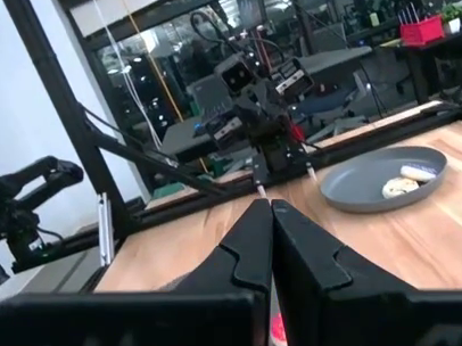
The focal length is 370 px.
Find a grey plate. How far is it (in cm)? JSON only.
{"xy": [352, 184], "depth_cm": 61.7}
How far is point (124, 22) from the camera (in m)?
3.76
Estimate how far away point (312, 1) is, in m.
3.67
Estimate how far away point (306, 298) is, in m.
0.07
